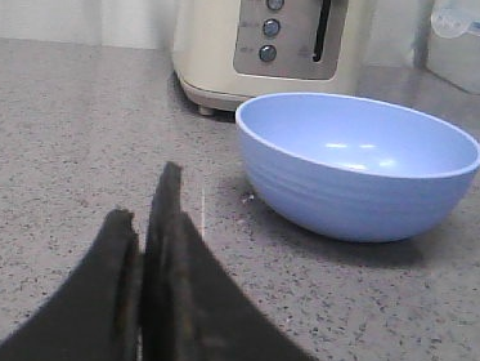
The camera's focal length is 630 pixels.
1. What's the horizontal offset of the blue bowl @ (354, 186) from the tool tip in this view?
Roughly 98 millimeters to the right.
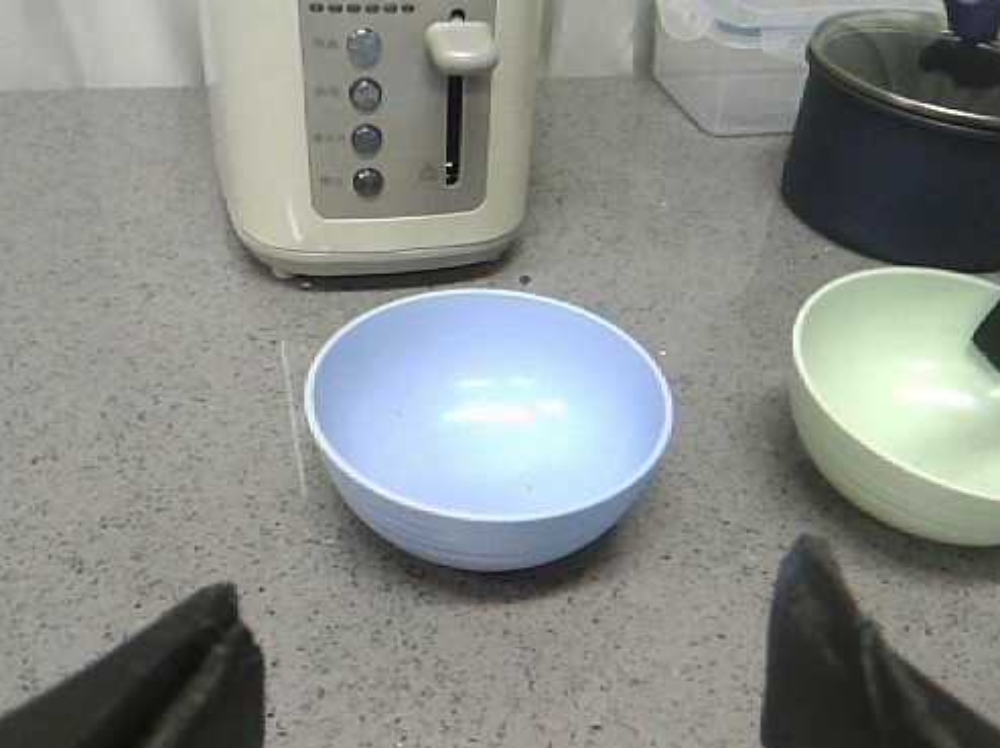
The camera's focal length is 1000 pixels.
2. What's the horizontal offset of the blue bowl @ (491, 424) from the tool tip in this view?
Roughly 14 millimeters to the left.
